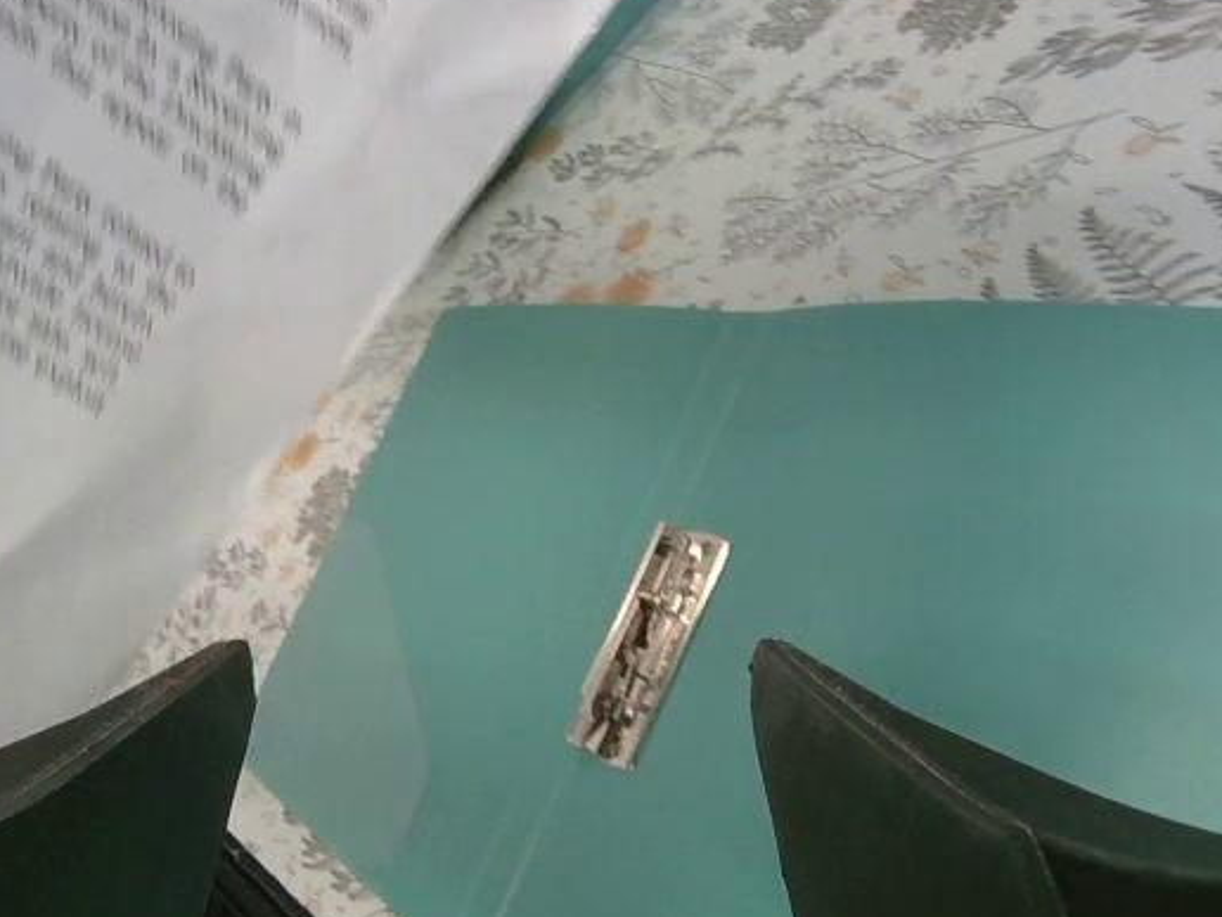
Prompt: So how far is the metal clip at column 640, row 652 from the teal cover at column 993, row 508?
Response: About 13.9 cm

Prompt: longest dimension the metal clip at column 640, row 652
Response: About 9.7 cm

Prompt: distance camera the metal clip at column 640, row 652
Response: About 37.3 cm

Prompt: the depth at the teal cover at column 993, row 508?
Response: About 30.1 cm

